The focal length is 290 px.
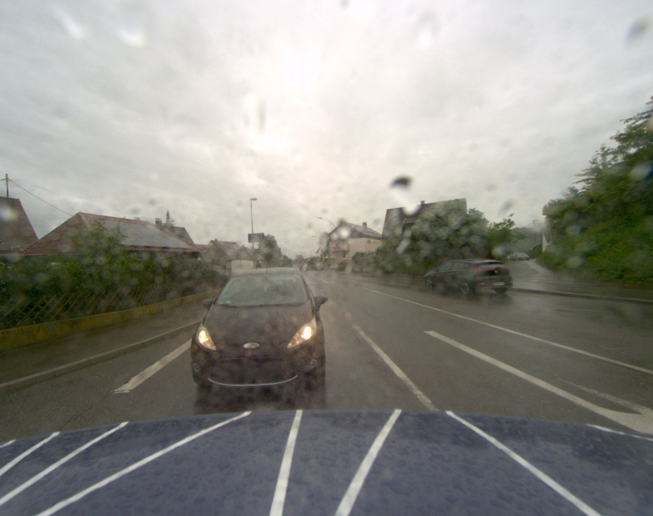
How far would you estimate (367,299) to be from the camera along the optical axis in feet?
41.6

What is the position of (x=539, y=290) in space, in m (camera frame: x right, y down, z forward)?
(7.33, 1.13, 10.88)

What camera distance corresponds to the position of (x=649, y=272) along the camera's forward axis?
1191 centimetres

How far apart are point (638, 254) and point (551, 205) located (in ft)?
53.3

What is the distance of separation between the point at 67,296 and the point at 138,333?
178 cm

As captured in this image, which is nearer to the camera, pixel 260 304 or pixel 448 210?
pixel 260 304

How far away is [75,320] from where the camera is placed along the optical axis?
6524mm

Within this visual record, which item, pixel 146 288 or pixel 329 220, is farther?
pixel 329 220

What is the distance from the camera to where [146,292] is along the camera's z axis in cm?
853

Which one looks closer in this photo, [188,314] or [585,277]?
[188,314]

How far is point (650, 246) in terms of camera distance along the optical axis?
13.3m

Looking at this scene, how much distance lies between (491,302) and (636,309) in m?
3.48

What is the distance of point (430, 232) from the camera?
22.1 metres

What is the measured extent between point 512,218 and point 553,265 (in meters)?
25.2

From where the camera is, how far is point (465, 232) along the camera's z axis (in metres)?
20.6

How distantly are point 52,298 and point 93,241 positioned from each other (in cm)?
555

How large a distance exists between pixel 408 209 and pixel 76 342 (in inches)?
1619

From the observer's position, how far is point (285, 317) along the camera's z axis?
386 cm

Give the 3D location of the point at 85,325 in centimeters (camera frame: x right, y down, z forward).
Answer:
(-568, 159, 632)

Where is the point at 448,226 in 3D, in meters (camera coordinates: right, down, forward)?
(8.64, -2.28, 22.05)

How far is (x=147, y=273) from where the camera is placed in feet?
29.3

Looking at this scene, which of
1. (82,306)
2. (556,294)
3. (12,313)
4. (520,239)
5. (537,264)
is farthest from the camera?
(520,239)

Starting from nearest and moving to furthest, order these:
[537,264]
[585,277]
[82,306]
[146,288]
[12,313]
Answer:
1. [12,313]
2. [82,306]
3. [146,288]
4. [585,277]
5. [537,264]
